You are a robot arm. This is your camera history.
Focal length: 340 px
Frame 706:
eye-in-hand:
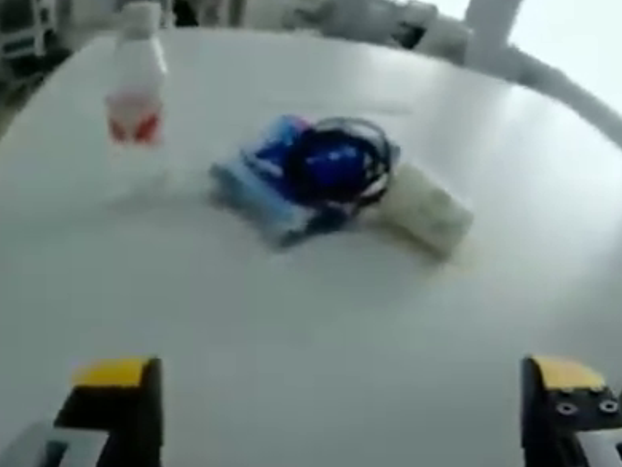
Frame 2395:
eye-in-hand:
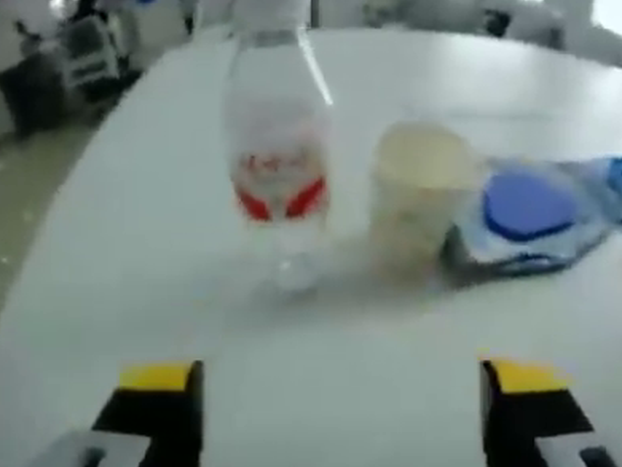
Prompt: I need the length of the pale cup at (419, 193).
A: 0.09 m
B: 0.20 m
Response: A

